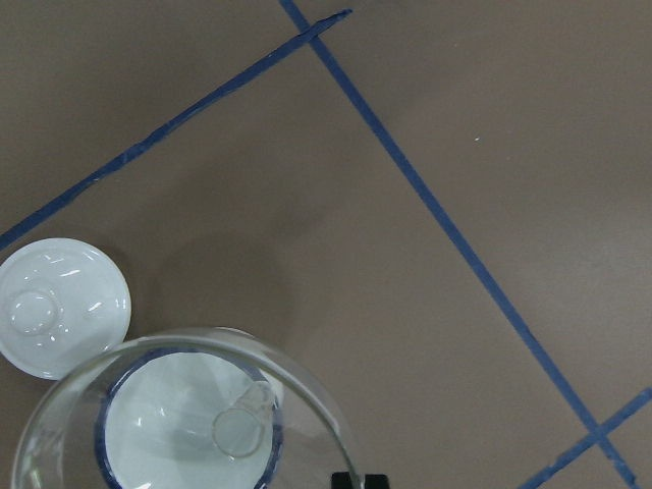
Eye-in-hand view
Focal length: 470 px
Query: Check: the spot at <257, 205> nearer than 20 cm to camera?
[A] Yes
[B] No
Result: [B] No
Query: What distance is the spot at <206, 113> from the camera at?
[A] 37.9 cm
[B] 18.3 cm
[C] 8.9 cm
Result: [A] 37.9 cm
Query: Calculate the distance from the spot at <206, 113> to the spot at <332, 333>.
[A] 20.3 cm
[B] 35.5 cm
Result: [A] 20.3 cm
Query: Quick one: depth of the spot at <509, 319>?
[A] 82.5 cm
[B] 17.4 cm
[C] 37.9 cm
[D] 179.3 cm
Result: [C] 37.9 cm
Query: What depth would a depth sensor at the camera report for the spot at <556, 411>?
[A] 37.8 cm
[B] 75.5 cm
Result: [A] 37.8 cm
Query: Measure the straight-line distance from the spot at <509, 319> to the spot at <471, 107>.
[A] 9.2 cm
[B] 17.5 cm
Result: [B] 17.5 cm
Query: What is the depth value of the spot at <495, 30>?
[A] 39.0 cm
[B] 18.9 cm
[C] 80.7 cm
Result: [A] 39.0 cm
